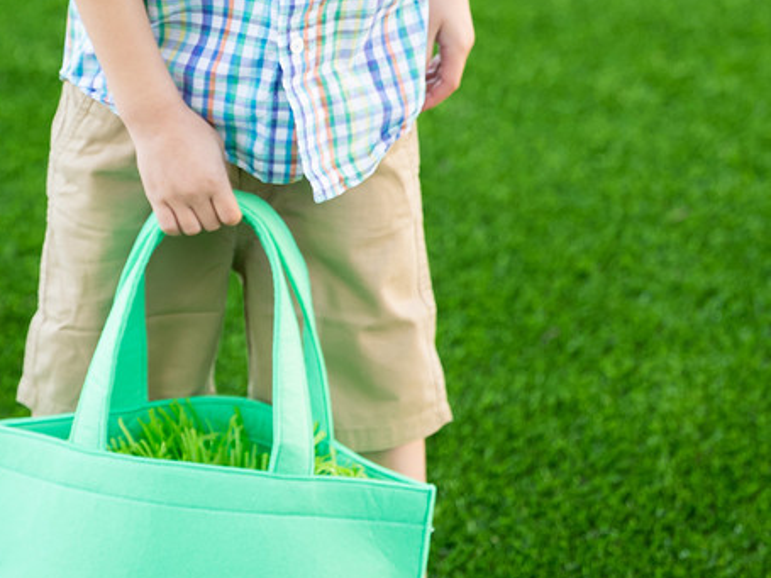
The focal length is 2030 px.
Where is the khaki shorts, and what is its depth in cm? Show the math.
Position in the image: (199, 273)
Edge pixels: (46, 239), (432, 331)
Apparent span = √((432 - 46)² + (331 - 239)²) = 397 px
Physical span ≈ 26.8 cm
Depth = focal length × physical span / apparent span = 2030 × 26.8 / 397 = 137.0 cm
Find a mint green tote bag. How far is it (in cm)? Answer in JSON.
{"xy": [197, 555], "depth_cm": 123.0}
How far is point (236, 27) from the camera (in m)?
1.26
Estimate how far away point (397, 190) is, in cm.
135.8
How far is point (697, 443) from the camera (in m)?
1.76
